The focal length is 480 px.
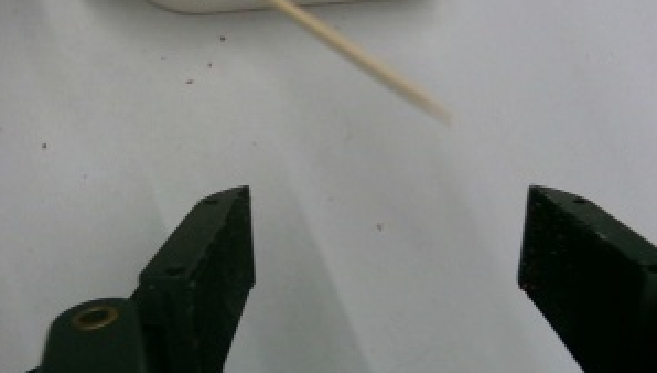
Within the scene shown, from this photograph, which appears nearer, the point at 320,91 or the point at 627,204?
the point at 320,91

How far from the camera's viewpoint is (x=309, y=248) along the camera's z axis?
0.149m

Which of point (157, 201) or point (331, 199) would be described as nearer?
point (157, 201)

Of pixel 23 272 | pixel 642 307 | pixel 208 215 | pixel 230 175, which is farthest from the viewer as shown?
pixel 230 175

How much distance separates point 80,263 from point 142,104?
0.156ft

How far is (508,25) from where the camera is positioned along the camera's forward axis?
23.7cm

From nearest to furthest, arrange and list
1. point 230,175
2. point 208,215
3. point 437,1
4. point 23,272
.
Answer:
point 208,215 → point 23,272 → point 230,175 → point 437,1

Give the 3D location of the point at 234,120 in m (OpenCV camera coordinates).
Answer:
(-0.029, -0.021, 0.152)

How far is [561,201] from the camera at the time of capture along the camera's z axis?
0.088 m

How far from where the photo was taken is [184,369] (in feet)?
0.224

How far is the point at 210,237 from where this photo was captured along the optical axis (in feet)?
0.257

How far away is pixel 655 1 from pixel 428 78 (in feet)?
0.832

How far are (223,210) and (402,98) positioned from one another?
0.391 ft

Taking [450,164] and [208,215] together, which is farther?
[450,164]

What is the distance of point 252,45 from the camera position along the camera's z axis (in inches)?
6.44

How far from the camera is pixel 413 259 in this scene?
0.166m

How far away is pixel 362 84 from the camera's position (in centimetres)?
18.1

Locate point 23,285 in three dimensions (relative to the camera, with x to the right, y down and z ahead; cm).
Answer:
(-7.1, 2.3, 11.3)

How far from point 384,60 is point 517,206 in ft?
0.269

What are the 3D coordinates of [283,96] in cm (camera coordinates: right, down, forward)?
(-1.5, -3.1, 16.3)

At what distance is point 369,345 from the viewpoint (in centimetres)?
14.8

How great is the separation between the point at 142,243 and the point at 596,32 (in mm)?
278

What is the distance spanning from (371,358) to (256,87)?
0.094 meters
